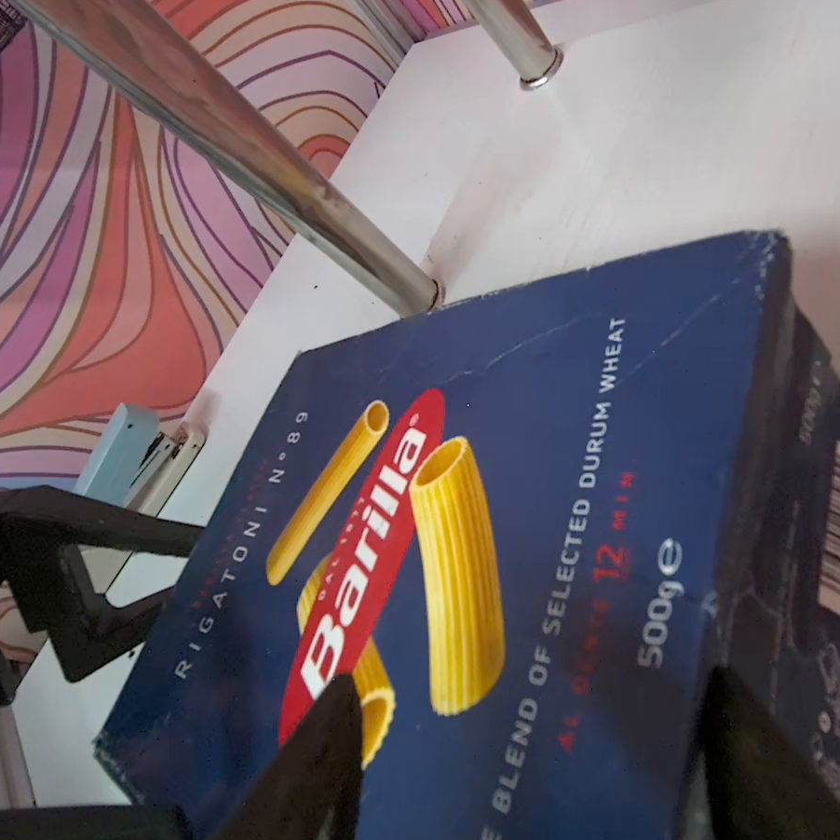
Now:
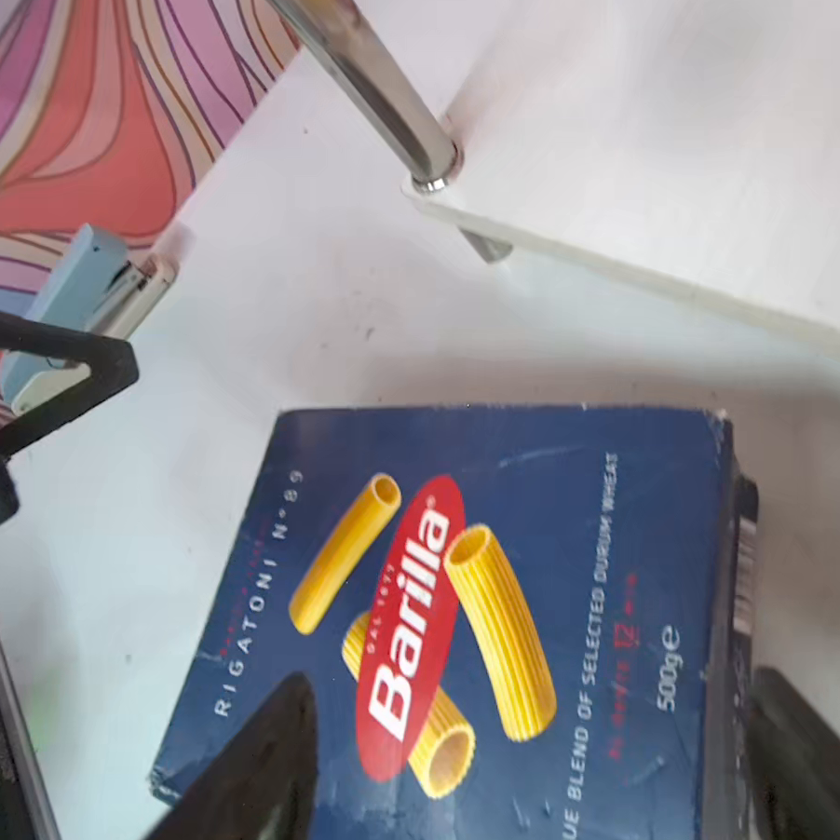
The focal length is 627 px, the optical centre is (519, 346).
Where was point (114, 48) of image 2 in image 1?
[143, 243]
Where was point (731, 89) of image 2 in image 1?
[675, 190]
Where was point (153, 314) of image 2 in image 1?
[186, 478]
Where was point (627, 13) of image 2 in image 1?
[577, 138]
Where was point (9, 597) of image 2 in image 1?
[56, 792]
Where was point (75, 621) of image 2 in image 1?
hidden
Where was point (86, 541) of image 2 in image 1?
hidden
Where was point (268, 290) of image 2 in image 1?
hidden
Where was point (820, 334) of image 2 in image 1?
hidden
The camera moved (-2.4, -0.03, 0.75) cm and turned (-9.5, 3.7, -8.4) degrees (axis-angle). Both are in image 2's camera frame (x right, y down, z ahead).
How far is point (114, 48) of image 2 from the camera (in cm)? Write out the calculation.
Same point in image 1: (143, 243)
Lens distortion: small, but non-square pixels can throw off triangulation
Depth ≈ 54.6 cm
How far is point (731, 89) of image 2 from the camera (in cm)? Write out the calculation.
Same point in image 1: (675, 190)
Lens distortion: small, but non-square pixels can throw off triangulation
Depth ≈ 25.1 cm
